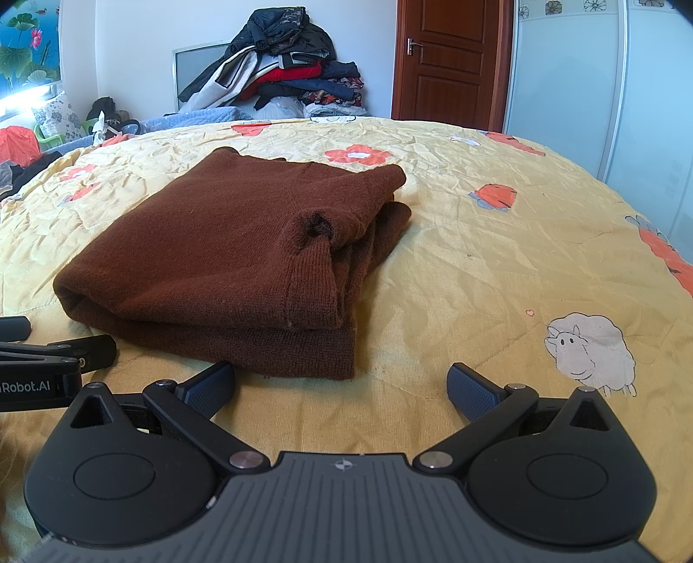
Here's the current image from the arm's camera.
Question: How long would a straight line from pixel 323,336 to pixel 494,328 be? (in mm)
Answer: ~100 mm

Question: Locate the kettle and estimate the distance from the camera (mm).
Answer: kettle not found

